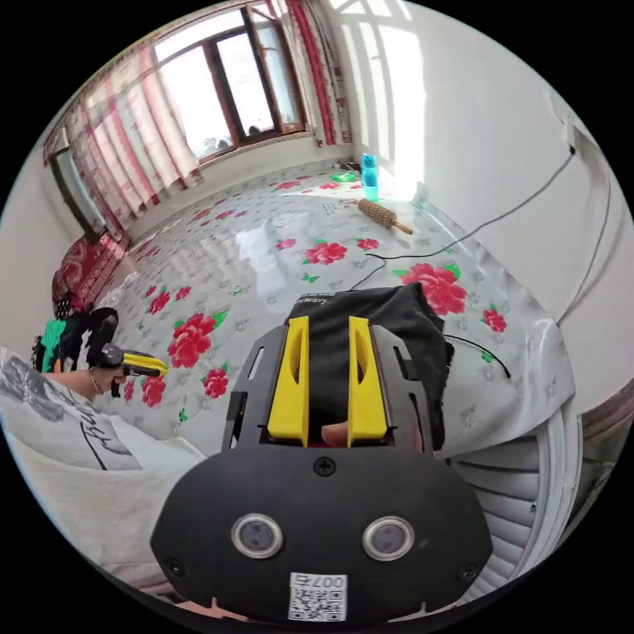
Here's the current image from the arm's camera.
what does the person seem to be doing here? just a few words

handling dark clothing with grippers

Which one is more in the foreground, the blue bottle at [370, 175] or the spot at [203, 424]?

spot at [203, 424]

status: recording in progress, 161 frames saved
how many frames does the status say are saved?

the status says 161 frames are saved.

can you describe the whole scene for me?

it's a sunlit room with a big window, patterned curtains and white walls, seen through a round fisheye view. a shiny floral covering is spread across the surface, with a dark piece of fabric in front of the gripper and a few items further back near the wall. someone in a light top is on the left with a second gripper.

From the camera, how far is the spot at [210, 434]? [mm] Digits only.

396

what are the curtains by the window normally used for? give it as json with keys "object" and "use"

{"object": "curtains", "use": "blocking light and giving privacy"}

